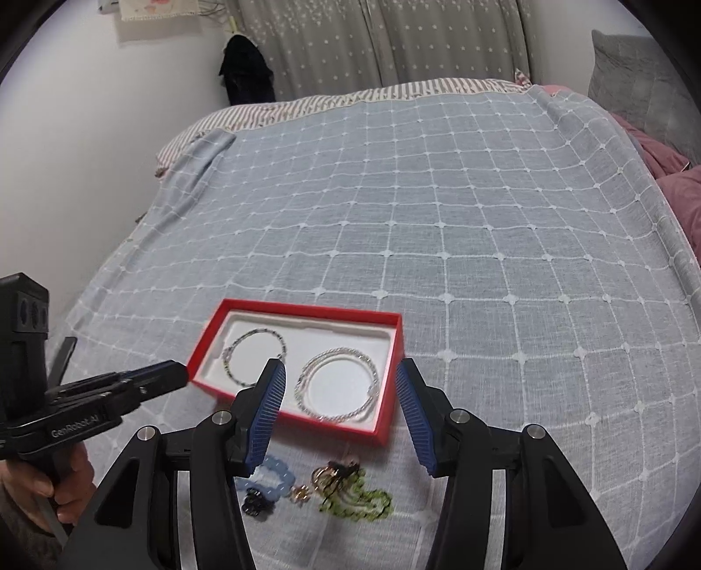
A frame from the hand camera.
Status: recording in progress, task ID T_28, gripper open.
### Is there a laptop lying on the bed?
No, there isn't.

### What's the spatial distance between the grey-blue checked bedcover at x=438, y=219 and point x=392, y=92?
59.7 centimeters

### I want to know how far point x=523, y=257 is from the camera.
28.7 centimeters

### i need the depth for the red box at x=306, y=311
23.3 centimeters

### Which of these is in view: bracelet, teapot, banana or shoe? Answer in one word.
Bracelet

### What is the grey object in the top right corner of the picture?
It is a grey cushion or pillow.

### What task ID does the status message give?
The task ID is T_28.

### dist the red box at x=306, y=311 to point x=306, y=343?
2.8 centimeters

